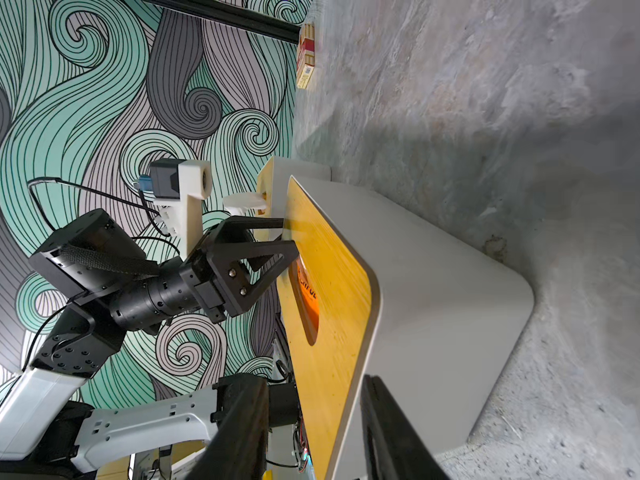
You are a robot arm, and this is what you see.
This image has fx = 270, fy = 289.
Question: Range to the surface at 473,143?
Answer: About 178 mm.

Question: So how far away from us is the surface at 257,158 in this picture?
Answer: About 760 mm.

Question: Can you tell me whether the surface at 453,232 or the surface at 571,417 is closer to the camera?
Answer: The surface at 571,417.

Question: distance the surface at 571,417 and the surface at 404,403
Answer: About 75 mm.

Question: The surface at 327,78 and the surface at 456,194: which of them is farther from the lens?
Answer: The surface at 327,78.

